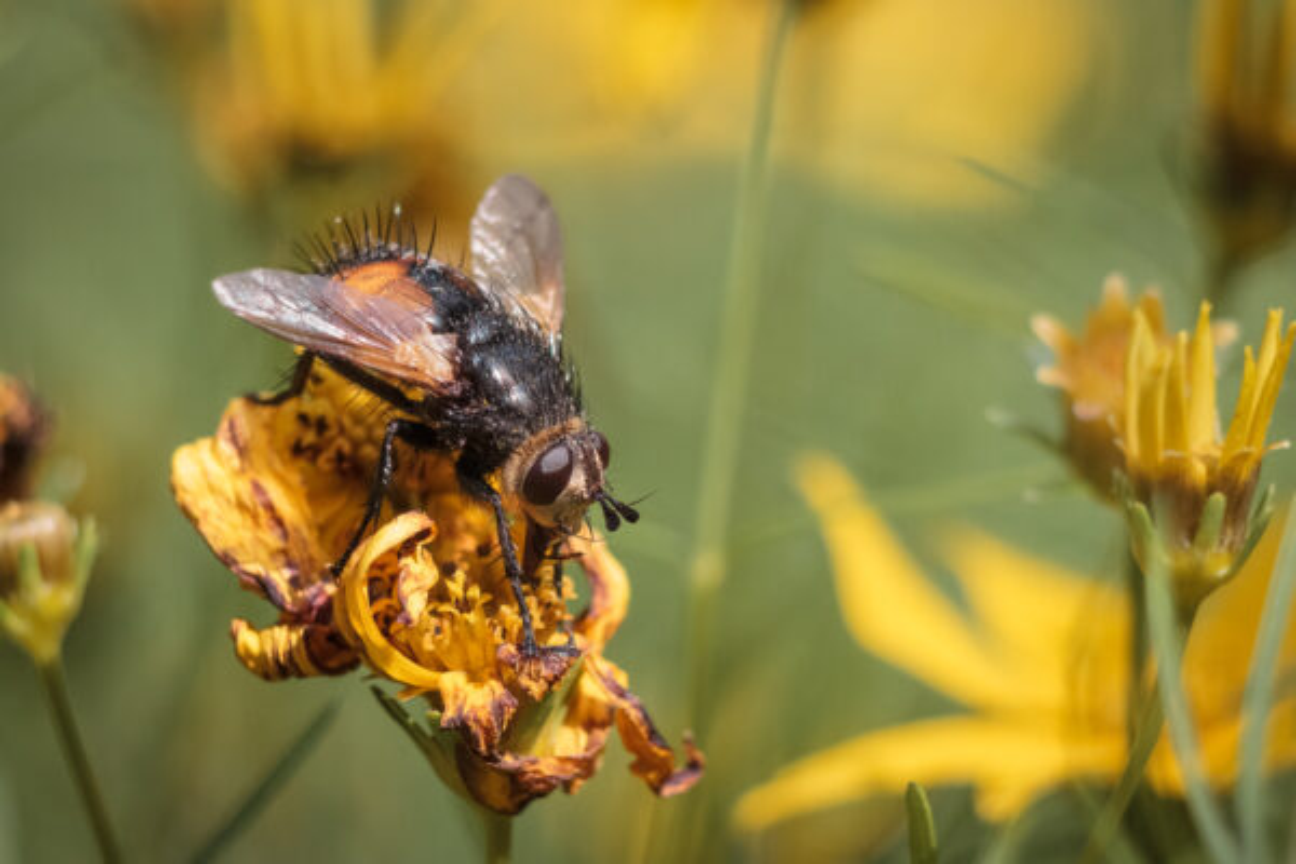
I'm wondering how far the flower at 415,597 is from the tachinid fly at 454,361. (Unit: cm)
1.0 centimetres
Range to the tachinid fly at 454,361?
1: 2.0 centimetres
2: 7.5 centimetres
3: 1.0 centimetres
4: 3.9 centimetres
2
